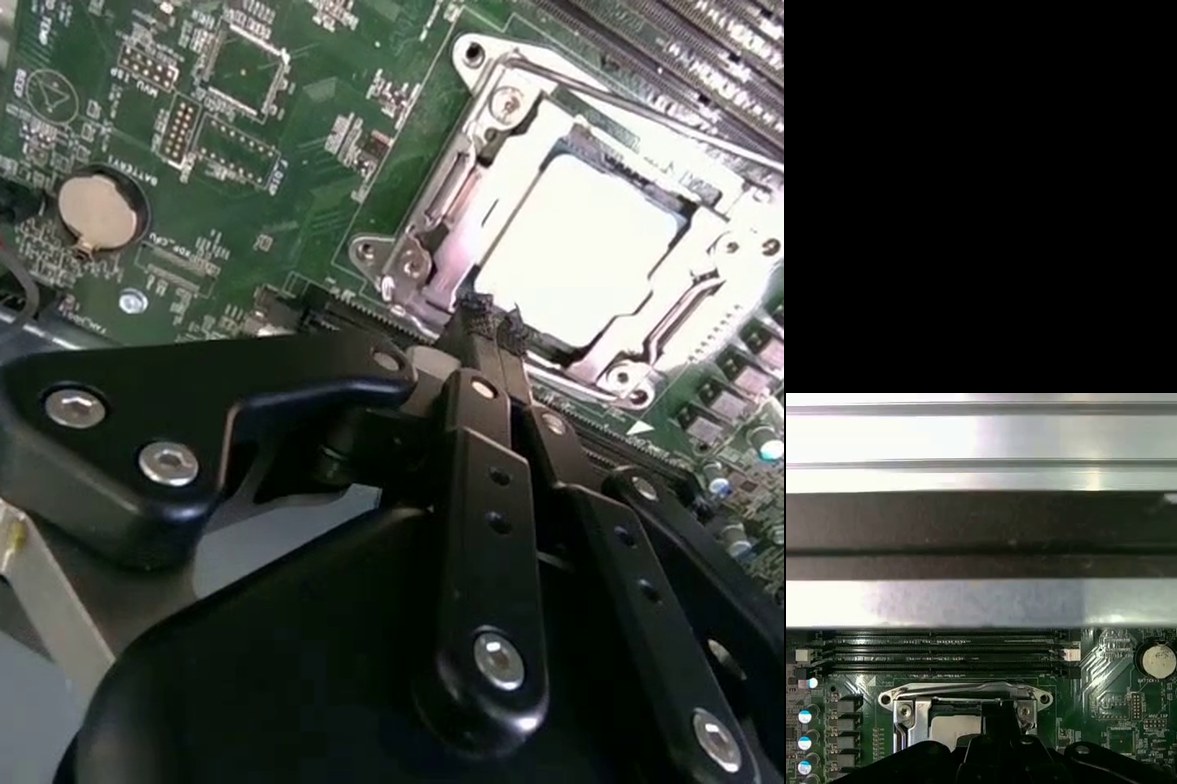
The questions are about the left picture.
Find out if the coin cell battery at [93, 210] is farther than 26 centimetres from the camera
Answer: No
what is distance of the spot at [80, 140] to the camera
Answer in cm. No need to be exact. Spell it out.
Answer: Seventeen centimetres
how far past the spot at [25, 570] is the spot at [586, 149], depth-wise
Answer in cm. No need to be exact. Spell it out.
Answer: Eight centimetres
